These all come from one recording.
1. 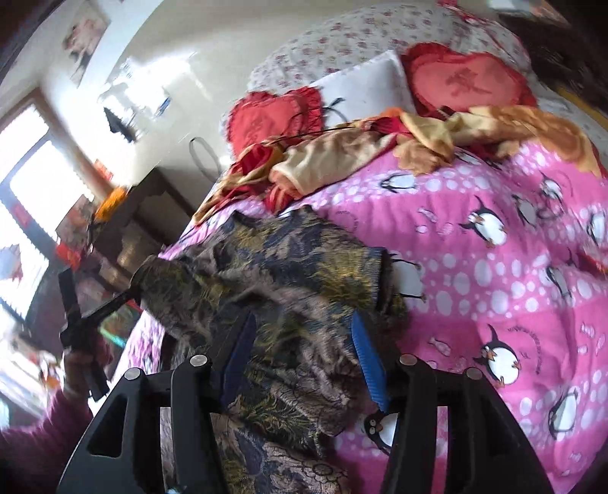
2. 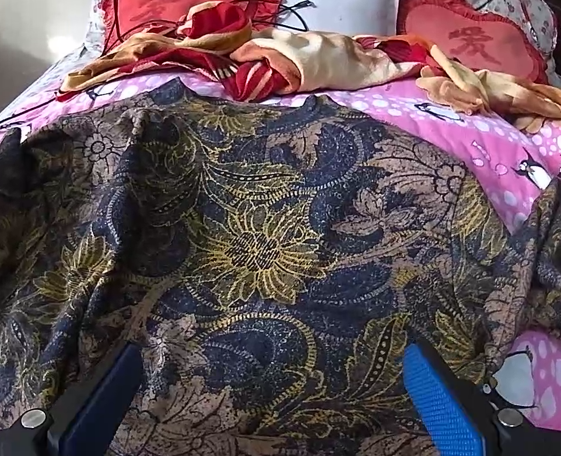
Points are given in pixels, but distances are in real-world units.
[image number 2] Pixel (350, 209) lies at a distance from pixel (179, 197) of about thirteen centimetres.
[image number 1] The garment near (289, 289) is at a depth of twenty-six centimetres.
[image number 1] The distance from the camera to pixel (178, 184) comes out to one hundred sixty-seven centimetres.
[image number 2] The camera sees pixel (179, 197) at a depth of twenty-seven centimetres.
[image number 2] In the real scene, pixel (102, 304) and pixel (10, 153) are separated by seventeen centimetres, point to point.
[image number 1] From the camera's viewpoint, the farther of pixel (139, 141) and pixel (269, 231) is pixel (139, 141).
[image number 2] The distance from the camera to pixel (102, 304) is twenty-one centimetres.
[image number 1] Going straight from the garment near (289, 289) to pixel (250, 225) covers sixteen centimetres.
